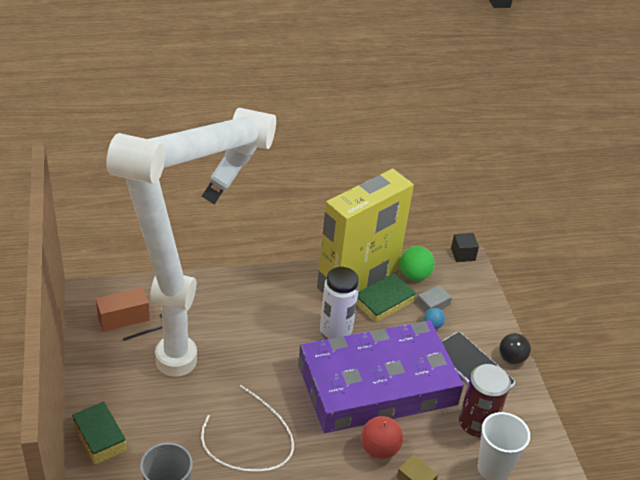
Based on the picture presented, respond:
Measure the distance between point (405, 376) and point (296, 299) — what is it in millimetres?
295

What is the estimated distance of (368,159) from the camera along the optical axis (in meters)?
3.414

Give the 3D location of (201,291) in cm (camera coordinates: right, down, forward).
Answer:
(-22.5, 9.8, 183.9)

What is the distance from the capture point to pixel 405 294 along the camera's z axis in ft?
6.034

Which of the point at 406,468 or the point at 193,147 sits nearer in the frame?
the point at 193,147

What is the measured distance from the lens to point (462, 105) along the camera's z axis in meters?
3.703

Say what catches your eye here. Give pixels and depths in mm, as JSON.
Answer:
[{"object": "cup", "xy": [505, 438], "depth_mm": 1583}, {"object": "can", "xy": [483, 397], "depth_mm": 1565}]

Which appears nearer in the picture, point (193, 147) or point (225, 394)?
point (193, 147)

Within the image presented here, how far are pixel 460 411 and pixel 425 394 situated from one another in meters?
0.072

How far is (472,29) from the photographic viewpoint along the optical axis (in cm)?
412.6

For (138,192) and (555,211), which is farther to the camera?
(555,211)

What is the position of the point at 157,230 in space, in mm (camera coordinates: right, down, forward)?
(-232, -14, 1382)

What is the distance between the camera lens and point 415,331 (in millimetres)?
1729

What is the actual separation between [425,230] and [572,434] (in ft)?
2.805

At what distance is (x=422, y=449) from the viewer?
1613 mm

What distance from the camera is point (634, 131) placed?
144.23 inches

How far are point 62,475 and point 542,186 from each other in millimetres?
2286

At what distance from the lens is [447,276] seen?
6.297ft
